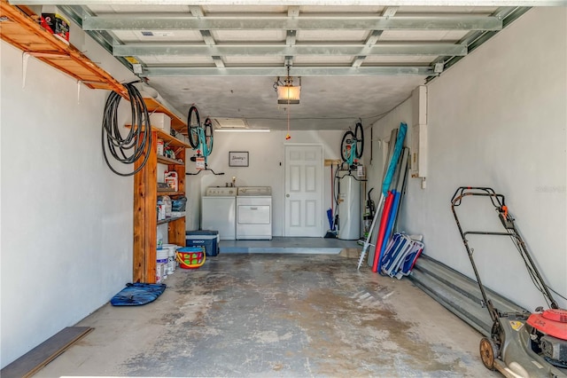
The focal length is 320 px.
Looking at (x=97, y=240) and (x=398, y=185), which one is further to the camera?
(x=398, y=185)

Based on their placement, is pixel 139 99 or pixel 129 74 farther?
pixel 129 74

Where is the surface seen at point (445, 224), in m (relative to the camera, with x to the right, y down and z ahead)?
(1.75, 0.39, 3.50)

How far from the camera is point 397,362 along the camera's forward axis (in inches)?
83.8

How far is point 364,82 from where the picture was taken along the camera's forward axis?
393 cm

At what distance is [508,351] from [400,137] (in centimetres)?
325

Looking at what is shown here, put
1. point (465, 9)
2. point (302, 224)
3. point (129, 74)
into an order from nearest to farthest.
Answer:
point (465, 9)
point (129, 74)
point (302, 224)

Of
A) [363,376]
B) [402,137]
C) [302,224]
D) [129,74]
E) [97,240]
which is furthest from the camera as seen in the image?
[302,224]

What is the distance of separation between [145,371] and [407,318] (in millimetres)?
2171

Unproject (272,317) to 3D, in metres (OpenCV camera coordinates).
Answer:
(-0.10, 1.15, 2.90)

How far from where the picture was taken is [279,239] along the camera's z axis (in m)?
6.77

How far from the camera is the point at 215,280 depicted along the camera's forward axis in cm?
403

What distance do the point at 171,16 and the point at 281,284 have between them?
299 cm

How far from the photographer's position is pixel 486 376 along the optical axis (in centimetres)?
196

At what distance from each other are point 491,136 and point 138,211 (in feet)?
11.7

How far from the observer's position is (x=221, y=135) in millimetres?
7230

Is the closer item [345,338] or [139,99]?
[345,338]

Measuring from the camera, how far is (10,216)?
193cm

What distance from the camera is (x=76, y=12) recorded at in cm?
248

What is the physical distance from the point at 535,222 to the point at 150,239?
357cm

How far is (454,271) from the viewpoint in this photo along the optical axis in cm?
324

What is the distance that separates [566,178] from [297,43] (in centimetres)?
233

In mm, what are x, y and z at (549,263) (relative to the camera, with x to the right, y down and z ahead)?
(1686, 474, 2045)
